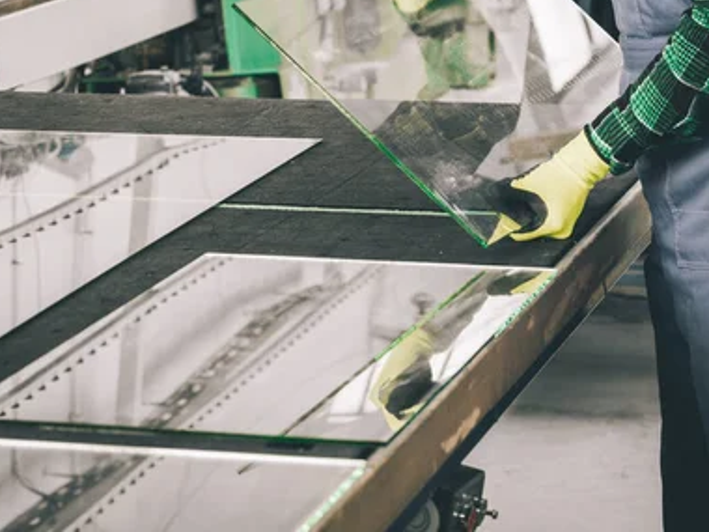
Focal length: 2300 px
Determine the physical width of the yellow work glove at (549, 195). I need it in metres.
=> 0.11
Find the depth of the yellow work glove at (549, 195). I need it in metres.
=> 3.56
